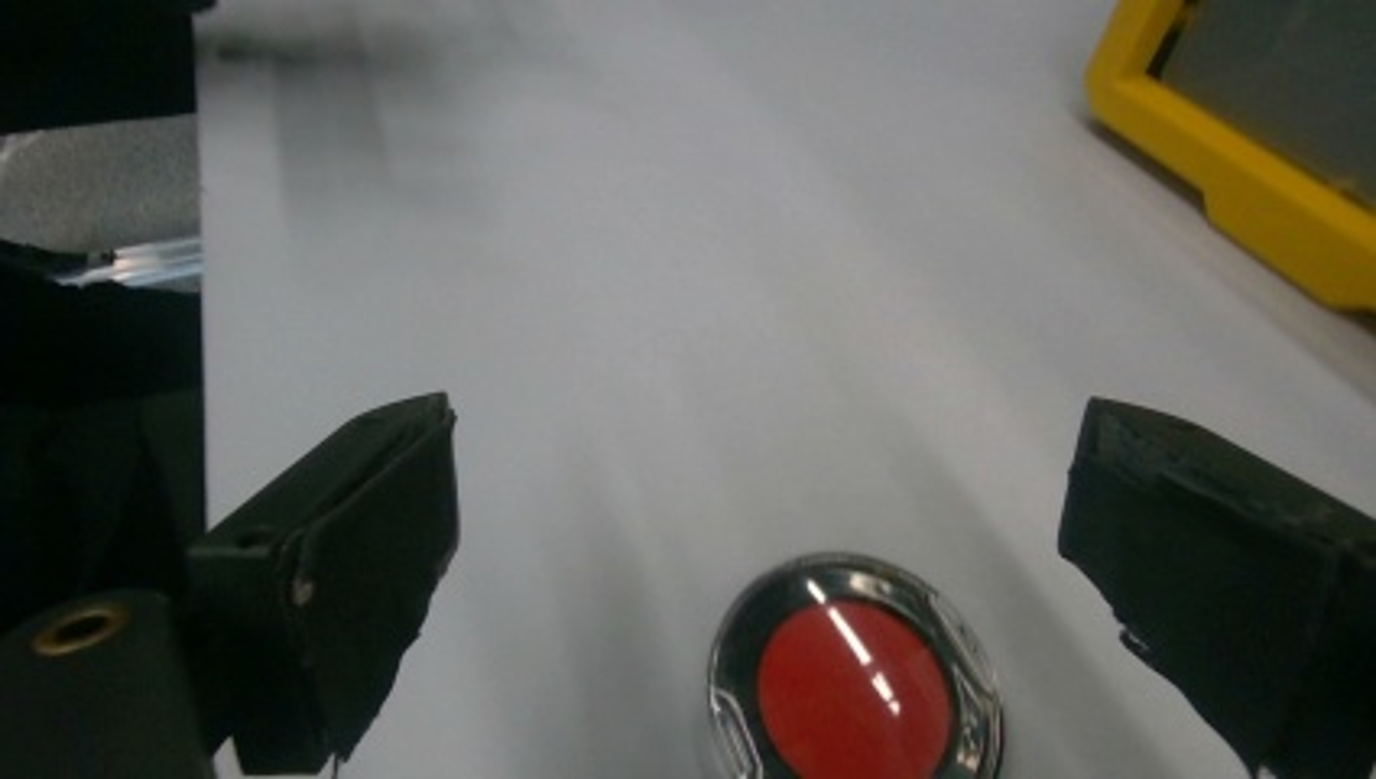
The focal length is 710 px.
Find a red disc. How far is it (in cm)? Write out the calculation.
Pixel: (851, 680)
Edges: (761, 689), (949, 689)
Size in the image = 949 - 761 = 188 px
Physical size ≈ 4.0 cm
Distance from the camera = focal length × physical size / size in the image = 710 × 4.0 / 188 = 15.1 cm
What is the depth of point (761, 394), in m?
0.206
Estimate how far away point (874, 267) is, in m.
0.241
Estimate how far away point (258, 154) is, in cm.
27.3
